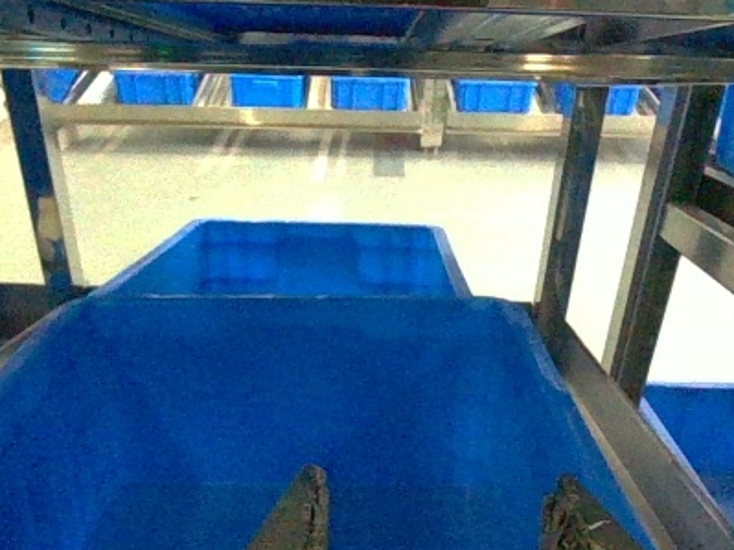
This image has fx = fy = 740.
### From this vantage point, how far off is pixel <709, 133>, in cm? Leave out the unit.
86.7

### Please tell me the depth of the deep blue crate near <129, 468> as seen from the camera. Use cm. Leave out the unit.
57.0

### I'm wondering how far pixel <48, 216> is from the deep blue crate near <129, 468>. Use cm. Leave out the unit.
47.3

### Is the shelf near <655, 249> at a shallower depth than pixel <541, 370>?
No

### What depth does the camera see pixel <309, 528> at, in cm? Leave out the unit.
8.1

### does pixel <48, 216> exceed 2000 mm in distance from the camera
No

